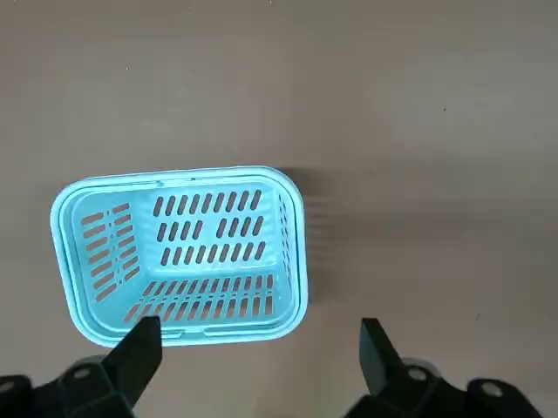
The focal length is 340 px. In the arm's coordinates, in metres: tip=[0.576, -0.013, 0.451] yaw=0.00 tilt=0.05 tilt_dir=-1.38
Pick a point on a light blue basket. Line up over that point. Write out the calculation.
Light blue basket: pixel (174, 177)
Where the gripper would land: (277, 200)
Gap right in the picture ≈ -0.124 m
Gap up in the picture ≈ 0.049 m
Picture right, in the arm's axes = (cos(yaw), sin(yaw)) = (cos(0.00), sin(0.00)) = (1.000, 0.000)
Picture up, in the arm's axes = (-sin(yaw), cos(yaw)) = (0.000, 1.000)
Move = gap right * picture right + gap up * picture up = -0.124 * (1.000, 0.000) + 0.049 * (0.000, 1.000) = (-0.124, 0.049) m
Target = tip + move = (0.576, -0.013) + (-0.124, 0.049) = (0.452, 0.036) m
Length of the move = sqrt((-0.124)^2 + 0.049^2) = 0.133 m
Lined up before moving (within 0.02 m)? 0.133 >= 0.02, so no
